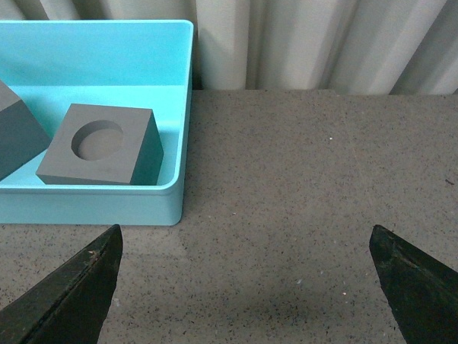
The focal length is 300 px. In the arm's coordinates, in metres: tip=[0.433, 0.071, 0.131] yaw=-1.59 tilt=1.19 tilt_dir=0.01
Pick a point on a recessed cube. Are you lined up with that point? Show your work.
Recessed cube: pixel (102, 145)
Where the gripper would land if it went straight down: (234, 339)
Offset right in the picture ≈ -0.128 m
Offset up in the picture ≈ 0.156 m
Picture right, in the arm's axes = (cos(yaw), sin(yaw)) = (cos(-1.59), sin(-1.59)) = (-0.019, -1.000)
Picture up, in the arm's axes = (-sin(yaw), cos(yaw)) = (1.000, -0.019)
Move = offset right × picture right + offset up × picture up = -0.128 × (-0.019, -1.000) + 0.156 × (1.000, -0.019) = (0.158, 0.125) m
Target = tip + move = (0.433, 0.071) + (0.158, 0.125) = (0.591, 0.196) m
Distance to move = √(0.158² + 0.125²) = 0.201 m
Lined up (within 0.02 m)? 0.201 ≥ 0.02, so no
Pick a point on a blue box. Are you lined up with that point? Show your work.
Blue box: pixel (58, 64)
Where the gripper would land if it went straight down: (234, 339)
Offset right in the picture ≈ -0.238 m
Offset up in the picture ≈ 0.324 m
Picture right, in the arm's axes = (cos(yaw), sin(yaw)) = (cos(-1.59), sin(-1.59)) = (-0.019, -1.000)
Picture up, in the arm's axes = (-sin(yaw), cos(yaw)) = (1.000, -0.019)
Move = offset right × picture right + offset up × picture up = -0.238 × (-0.019, -1.000) + 0.324 × (1.000, -0.019) = (0.329, 0.232) m
Target = tip + move = (0.433, 0.071) + (0.329, 0.232) = (0.762, 0.303) m
Distance to move = √(0.329² + 0.232²) = 0.403 m
Lined up (within 0.02 m)? 0.403 ≥ 0.02, so no
